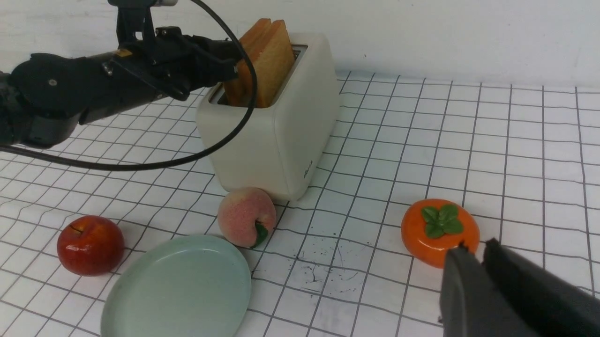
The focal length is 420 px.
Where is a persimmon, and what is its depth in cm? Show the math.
Location: (440, 226)
Edges: (405, 246), (471, 215)
Size in the image = sqrt((471 - 405)^2 + (246 - 215)^2) = 73 px
Physical size ≈ 8.1 cm
Distance = focal length * physical size / size in the image = 420 * 8.1 / 73 = 46.6 cm
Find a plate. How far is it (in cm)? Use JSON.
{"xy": [180, 294], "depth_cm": 54.5}
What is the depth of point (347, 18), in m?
0.753
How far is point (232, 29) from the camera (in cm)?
86.9
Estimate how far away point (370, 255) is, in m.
0.536
